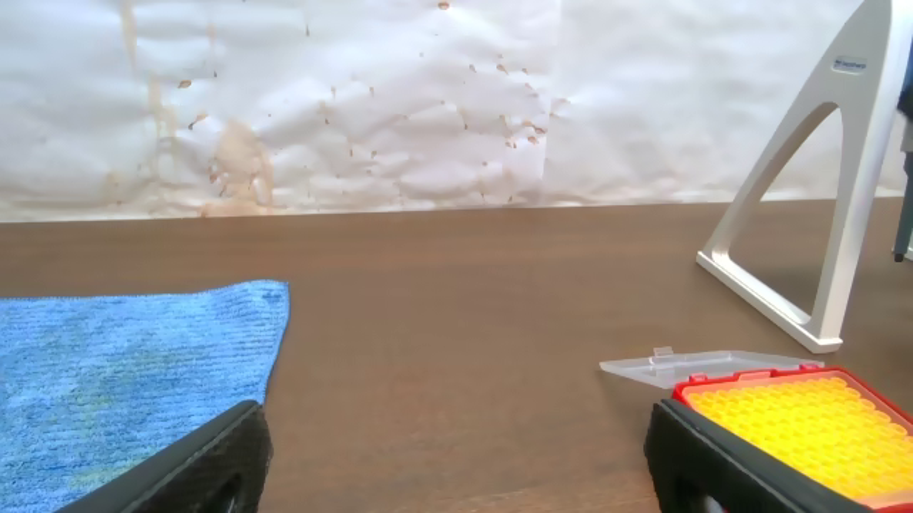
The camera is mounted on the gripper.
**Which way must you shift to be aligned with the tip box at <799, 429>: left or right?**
right

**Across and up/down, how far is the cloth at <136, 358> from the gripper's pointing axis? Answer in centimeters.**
left by 24.8 cm / down by 14.9 cm

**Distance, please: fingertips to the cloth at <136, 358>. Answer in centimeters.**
34.7 cm

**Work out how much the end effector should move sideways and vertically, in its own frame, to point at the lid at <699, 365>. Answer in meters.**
right by 0.192 m / down by 0.172 m

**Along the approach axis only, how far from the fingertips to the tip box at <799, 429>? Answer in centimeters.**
12.5 cm

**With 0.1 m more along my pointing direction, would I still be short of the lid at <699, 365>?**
yes

